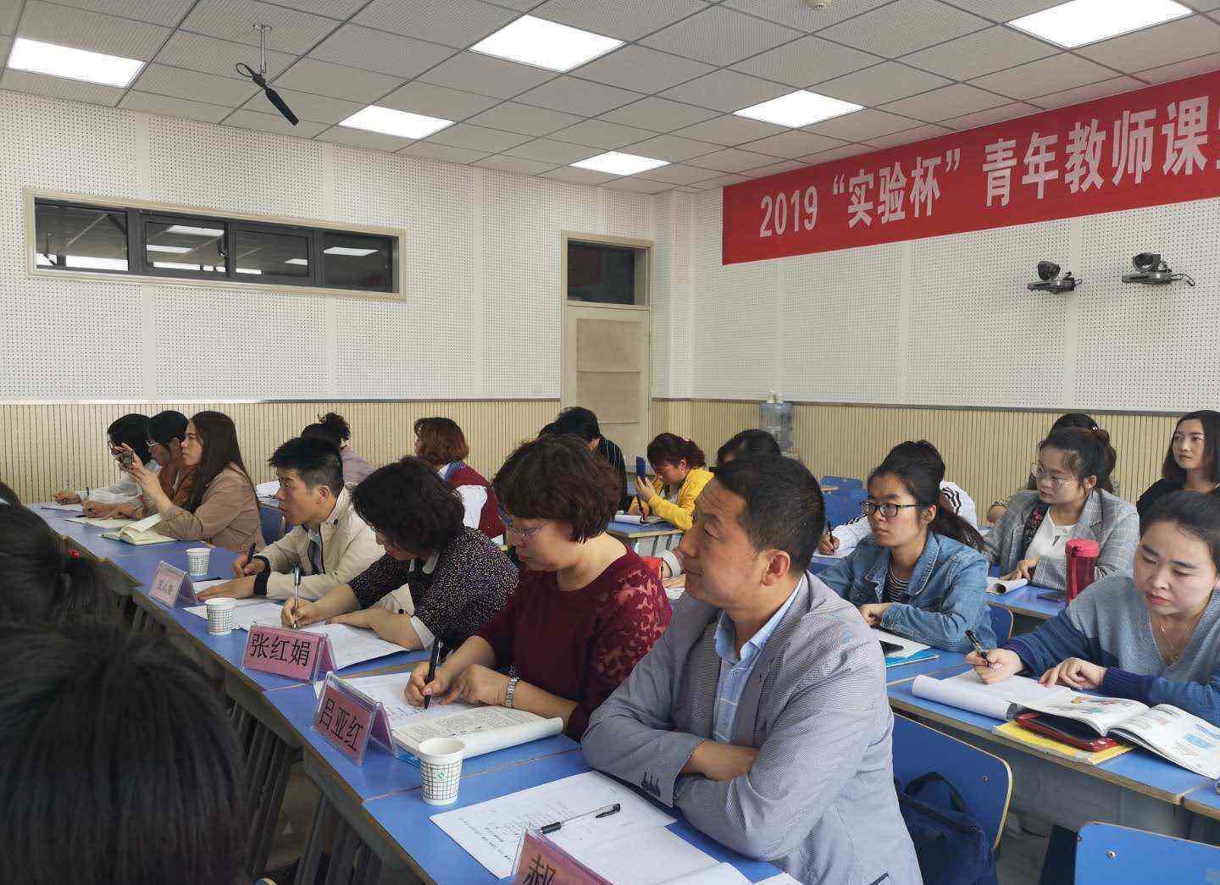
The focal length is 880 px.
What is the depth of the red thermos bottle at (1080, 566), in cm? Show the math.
Opposite edges: (1070, 539), (1070, 601)
True size ≈ 21.7 cm
Size in pixels = 601 - 539 = 62 px
Distance from the camera = focal length · true size / size in pixels = 880 · 21.7 / 62 = 308.0 cm
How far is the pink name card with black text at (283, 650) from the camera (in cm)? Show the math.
Opposite edges: (244, 651), (335, 667)
True size ≈ 24.4 cm
Size in pixels = √((335 - 244)² + (667 - 651)²) = 92 px
Distance from the camera = focal length · true size / size in pixels = 880 · 24.4 / 92 = 233.4 cm
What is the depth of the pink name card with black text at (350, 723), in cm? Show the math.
Opposite edges: (318, 696), (396, 749)
True size ≈ 19.6 cm
Size in pixels = √((396 - 318)² + (749 - 696)²) = 94 px
Distance from the camera = focal length · true size / size in pixels = 880 · 19.6 / 94 = 183.5 cm
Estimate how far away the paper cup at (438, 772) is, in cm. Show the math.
Opposite edges: (441, 737), (441, 806)
True size ≈ 12.3 cm
Size in pixels = 806 - 737 = 69 px
Distance from the camera = focal length · true size / size in pixels = 880 · 12.3 / 69 = 156.9 cm
